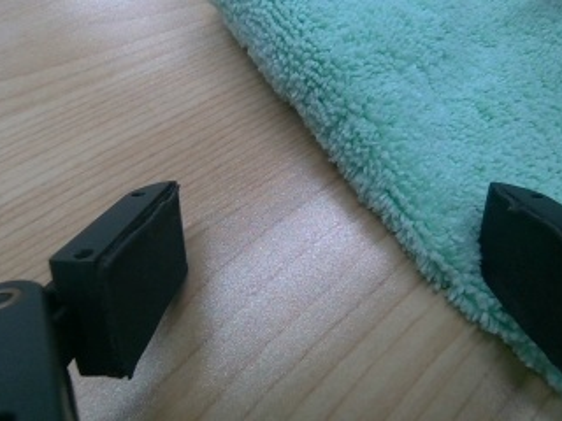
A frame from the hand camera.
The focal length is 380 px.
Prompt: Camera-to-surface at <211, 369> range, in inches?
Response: 3.6 inches

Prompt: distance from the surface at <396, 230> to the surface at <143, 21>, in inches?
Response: 4.8 inches

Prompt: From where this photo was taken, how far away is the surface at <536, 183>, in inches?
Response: 3.7 inches

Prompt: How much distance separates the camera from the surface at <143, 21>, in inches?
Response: 5.7 inches

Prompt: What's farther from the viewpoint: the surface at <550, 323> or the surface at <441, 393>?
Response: the surface at <441, 393>

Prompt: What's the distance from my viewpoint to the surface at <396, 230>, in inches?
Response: 3.8 inches

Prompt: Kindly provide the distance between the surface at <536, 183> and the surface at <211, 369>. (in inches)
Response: 3.7 inches

